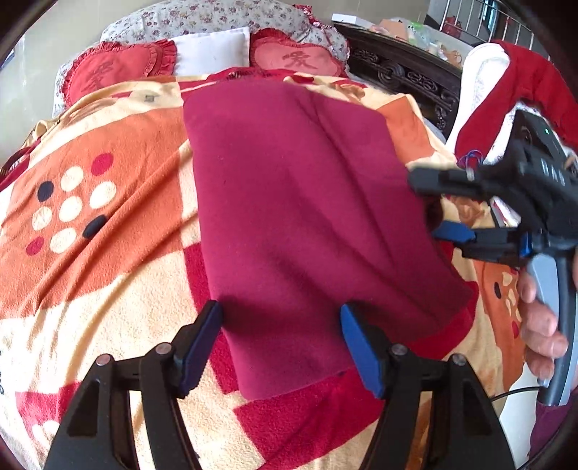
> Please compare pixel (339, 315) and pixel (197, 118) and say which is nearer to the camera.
Pixel (339, 315).
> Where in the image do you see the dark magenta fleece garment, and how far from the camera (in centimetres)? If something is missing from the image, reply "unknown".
(296, 216), 13 centimeters
